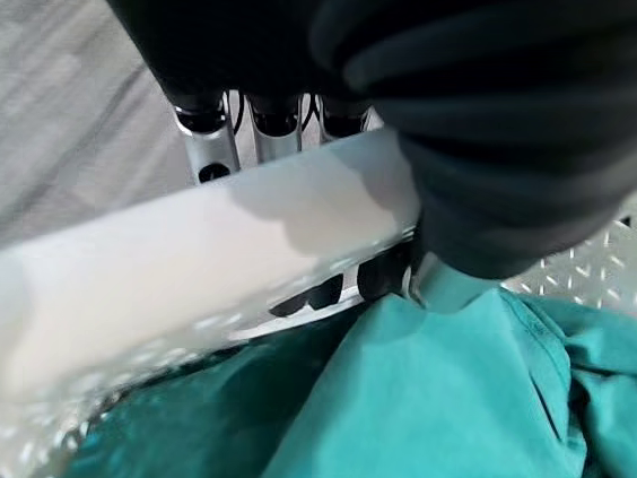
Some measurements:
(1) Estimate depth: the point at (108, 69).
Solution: Estimated at 26.1 inches.
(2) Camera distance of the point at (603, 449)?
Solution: That's 5.4 inches.
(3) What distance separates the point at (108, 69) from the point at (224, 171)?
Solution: Around 27.7 inches.
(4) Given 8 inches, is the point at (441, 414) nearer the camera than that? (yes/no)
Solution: Yes
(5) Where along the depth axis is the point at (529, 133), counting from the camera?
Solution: Approximately 2.2 inches.
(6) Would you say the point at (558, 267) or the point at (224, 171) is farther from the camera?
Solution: The point at (558, 267) is the more distant one.
